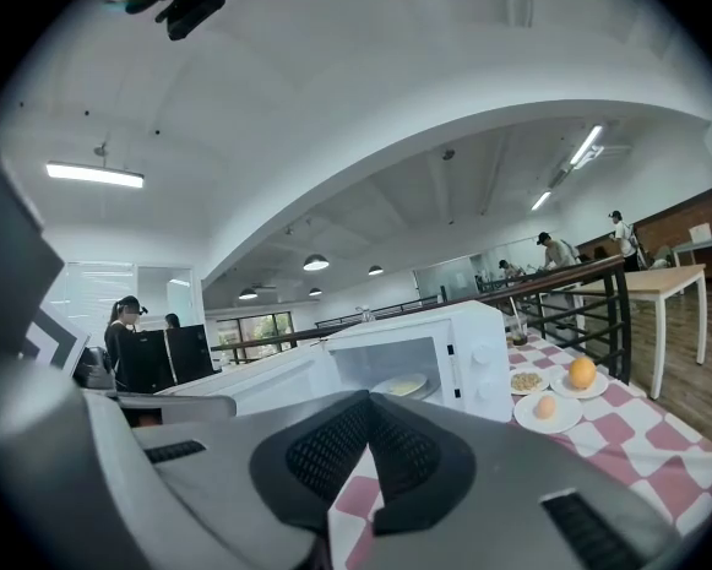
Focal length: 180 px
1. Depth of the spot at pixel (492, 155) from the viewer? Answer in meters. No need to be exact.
I'd estimate 2.0 m.
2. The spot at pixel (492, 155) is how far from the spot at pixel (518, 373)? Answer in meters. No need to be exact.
They're about 3.1 m apart.
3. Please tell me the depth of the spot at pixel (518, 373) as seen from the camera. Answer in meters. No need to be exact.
Roughly 0.4 m.
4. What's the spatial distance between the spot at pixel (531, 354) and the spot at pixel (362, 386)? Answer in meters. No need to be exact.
I get 0.6 m.
